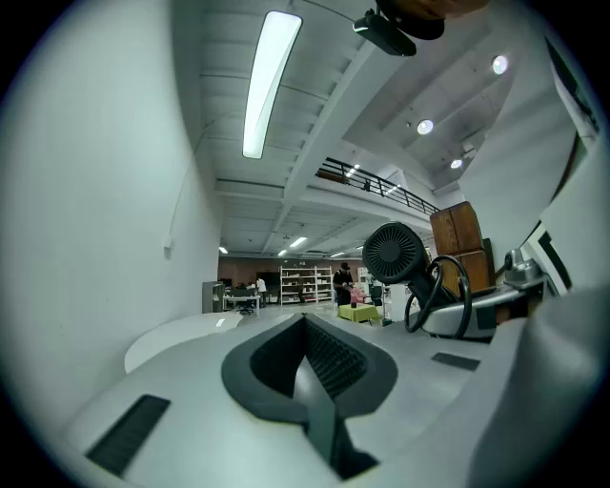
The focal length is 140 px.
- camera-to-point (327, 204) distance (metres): 2.43
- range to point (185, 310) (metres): 1.07
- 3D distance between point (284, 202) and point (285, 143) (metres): 1.03
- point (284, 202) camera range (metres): 2.37
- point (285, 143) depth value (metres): 1.45
